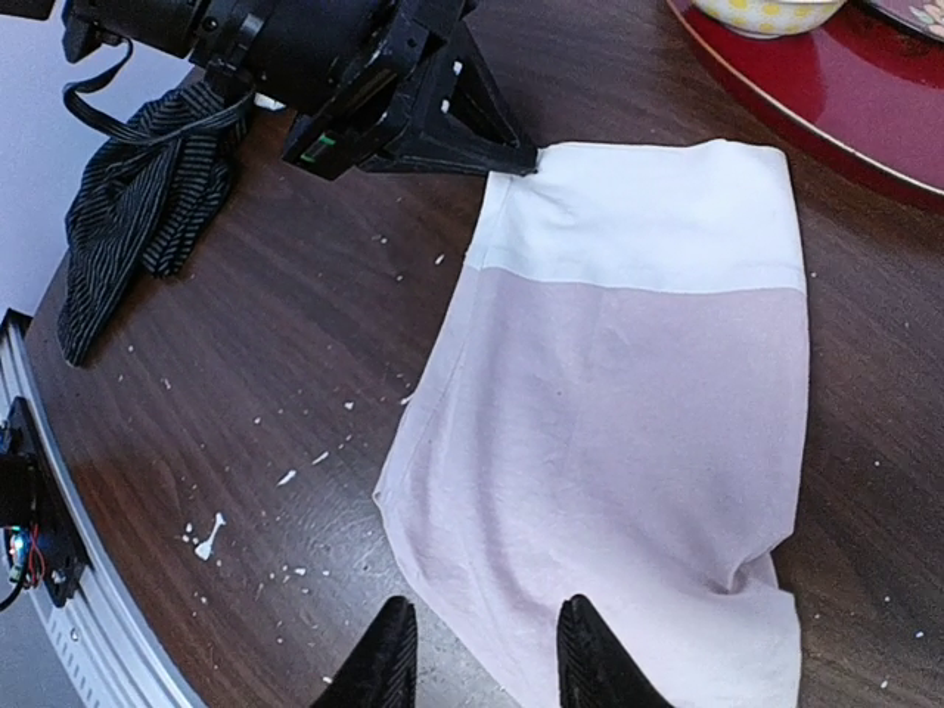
**Question:** Which image direction, right or left, takes a centred tool away from the red tray @ (850,89)?
a) left b) right
**Answer:** a

**Question:** For a person standing where the camera is and facing the same way, which hand, right or left, is nearer to the red tray @ (850,89)?
a) left b) right
**Answer:** b

